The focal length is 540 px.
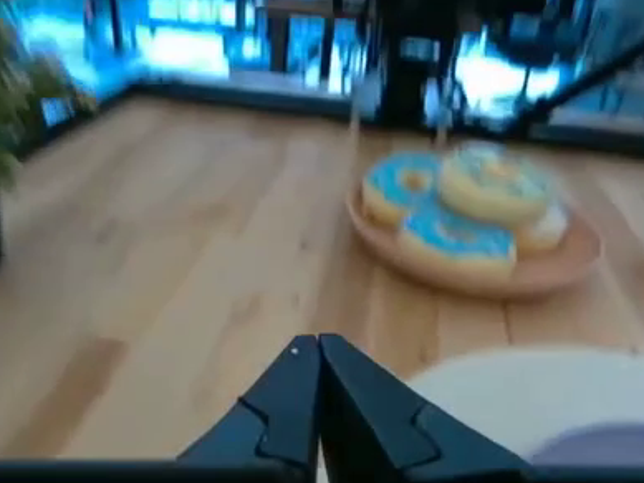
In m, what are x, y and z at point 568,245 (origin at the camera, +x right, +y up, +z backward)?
(0.188, -0.004, -0.431)

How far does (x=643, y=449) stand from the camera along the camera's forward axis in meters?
0.250

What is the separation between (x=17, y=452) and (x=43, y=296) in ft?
0.405

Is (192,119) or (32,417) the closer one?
(32,417)

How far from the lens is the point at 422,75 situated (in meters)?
0.669

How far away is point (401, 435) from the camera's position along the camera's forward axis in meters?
0.065

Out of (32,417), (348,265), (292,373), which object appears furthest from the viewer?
(348,265)

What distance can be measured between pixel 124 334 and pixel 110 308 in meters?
0.028

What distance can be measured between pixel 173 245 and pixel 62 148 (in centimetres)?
23.9

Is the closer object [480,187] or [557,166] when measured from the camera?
[480,187]

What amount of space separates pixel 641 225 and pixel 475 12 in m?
0.243

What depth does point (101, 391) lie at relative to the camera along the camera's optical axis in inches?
10.48

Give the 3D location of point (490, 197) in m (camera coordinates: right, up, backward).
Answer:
(0.116, 0.030, -0.387)

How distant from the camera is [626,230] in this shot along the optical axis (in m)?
0.498

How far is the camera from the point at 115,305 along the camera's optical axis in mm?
329

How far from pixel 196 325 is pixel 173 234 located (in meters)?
0.116

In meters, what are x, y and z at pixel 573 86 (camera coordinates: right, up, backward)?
(0.289, 0.179, -0.659)

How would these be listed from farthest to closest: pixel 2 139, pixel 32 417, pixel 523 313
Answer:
1. pixel 523 313
2. pixel 2 139
3. pixel 32 417

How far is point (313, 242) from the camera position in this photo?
426 mm

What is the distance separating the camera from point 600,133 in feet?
2.261

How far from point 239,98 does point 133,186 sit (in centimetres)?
28.0

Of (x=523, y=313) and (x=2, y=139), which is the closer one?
(x=2, y=139)

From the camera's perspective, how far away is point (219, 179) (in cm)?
51.1
